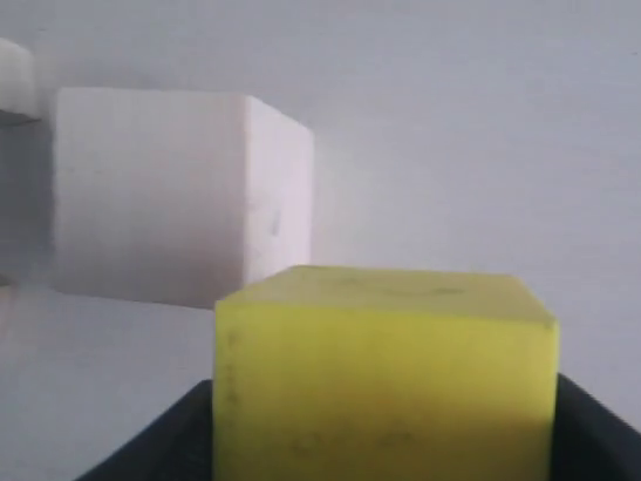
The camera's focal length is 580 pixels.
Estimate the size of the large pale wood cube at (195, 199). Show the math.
Physical size ~ 10.8 cm
Edges: (56, 194), (312, 204)
Apparent size = sqrt((312 - 56)**2 + (204 - 194)**2) = 256 px
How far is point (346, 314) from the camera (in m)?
0.090
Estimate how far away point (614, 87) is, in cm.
25.5
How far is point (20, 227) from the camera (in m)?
0.320
